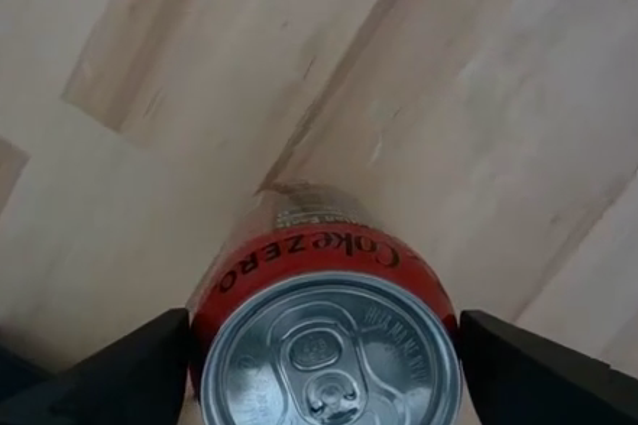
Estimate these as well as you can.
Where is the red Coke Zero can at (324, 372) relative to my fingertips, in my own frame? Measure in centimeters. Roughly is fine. 0cm left, 0cm down, 1cm back
